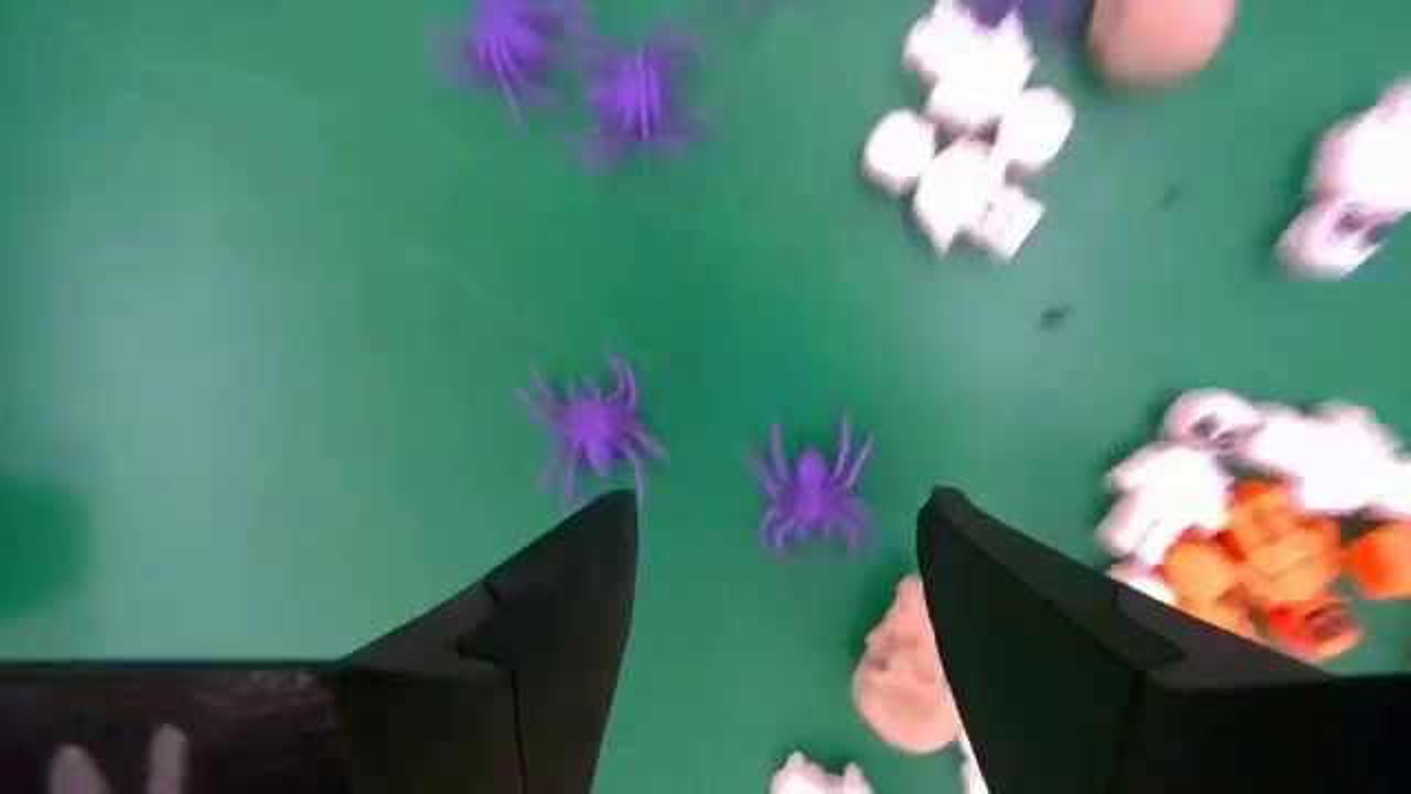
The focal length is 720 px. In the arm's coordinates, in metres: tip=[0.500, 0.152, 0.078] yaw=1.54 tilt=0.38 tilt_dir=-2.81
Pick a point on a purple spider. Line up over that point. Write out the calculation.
Purple spider: pixel (816, 506)
Spot straight below the gripper: (786, 484)
Error right in the image ≈ 0.007 m
Error up in the image ≈ -0.005 m
Image right, in the arm's axes = (cos(yaw), sin(yaw)) = (cos(1.54), sin(1.54)) = (0.031, 1.000)
Image up, in the arm's axes = (-sin(yaw), cos(yaw)) = (-1.000, 0.031)
Move = error right × image right + error up × image up = 0.007 × (0.031, 1.000) + (-0.005) × (-1.000, 0.031) = (0.005, 0.007) m
Target = tip + move = (0.500, 0.152) + (0.005, 0.007) = (0.505, 0.159) m
Distance to move = √(0.005² + 0.007²) = 0.009 m
Lined up before moving (within 0.02 m)? 0.009 < 0.02, so yes
